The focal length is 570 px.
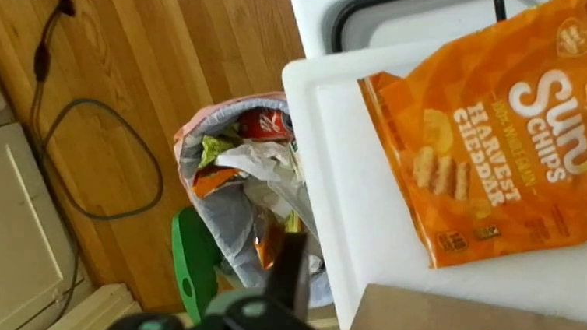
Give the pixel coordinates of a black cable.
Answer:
[41,70]

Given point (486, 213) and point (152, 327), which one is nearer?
point (152, 327)

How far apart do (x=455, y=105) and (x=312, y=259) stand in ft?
2.301

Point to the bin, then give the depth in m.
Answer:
(203,128), 0.928 m

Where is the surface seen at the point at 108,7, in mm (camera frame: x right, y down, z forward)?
(-455, -391, 1506)

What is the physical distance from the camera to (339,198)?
39.6cm

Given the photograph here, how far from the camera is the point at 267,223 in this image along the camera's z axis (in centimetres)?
104.9

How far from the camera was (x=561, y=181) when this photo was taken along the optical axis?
31.6cm

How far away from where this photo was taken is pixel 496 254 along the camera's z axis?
1.154 feet

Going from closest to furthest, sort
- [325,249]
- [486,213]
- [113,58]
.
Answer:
[486,213] → [325,249] → [113,58]

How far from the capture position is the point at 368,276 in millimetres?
407

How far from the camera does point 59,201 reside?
178.6 centimetres

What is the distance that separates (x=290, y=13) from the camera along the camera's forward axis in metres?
1.351

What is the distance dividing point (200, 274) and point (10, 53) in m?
0.893

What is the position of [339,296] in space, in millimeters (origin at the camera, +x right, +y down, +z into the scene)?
(35, 98, 421)

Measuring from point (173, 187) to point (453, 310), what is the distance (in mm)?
1322

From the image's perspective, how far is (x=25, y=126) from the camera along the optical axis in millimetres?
1723

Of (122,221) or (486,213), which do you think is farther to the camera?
(122,221)

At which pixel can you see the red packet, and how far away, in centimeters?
[265,125], 94.9 centimeters

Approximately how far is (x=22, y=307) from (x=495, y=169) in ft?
5.157
